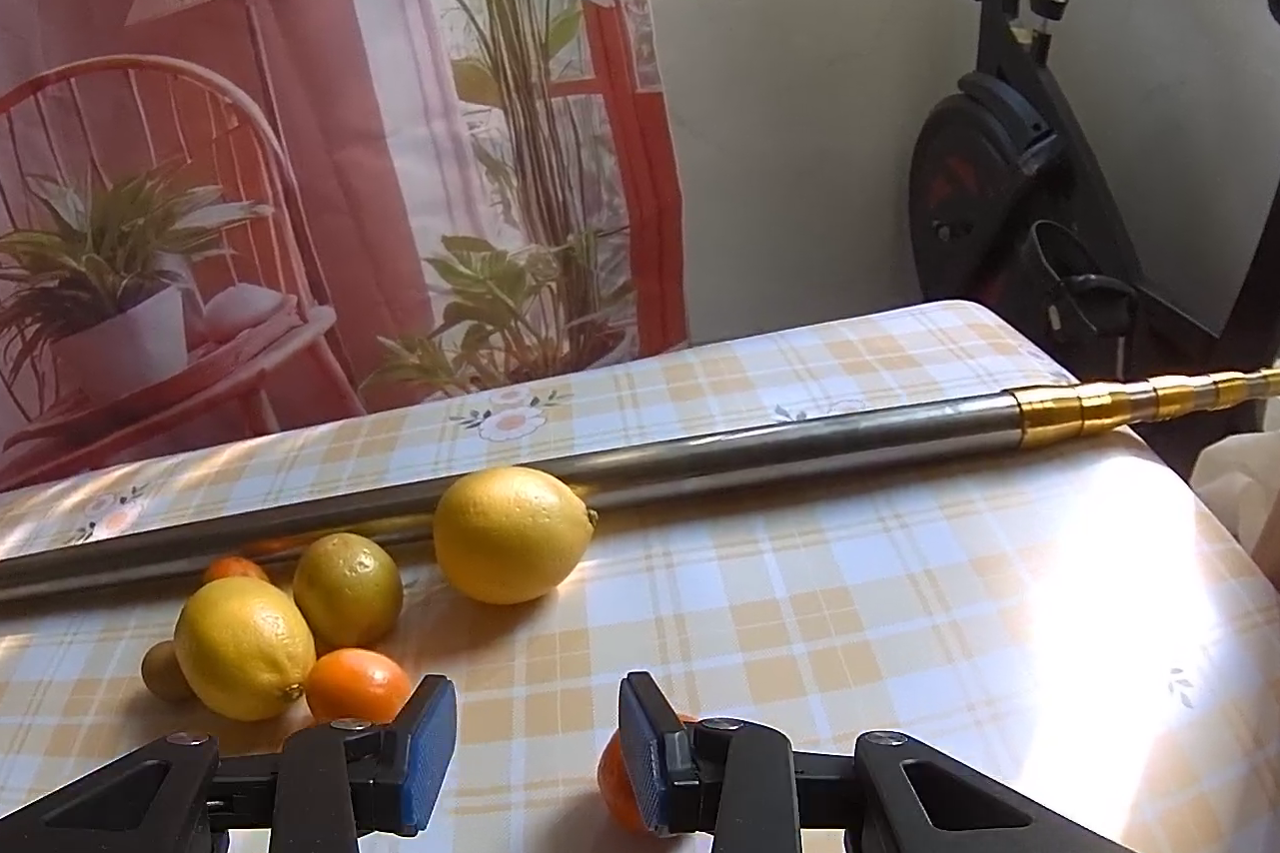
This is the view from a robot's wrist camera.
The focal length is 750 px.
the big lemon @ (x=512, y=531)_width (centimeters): 5.9
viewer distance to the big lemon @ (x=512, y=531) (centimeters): 28.4
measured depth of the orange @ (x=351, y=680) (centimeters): 25.6
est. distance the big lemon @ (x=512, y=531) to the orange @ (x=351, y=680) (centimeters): 8.2
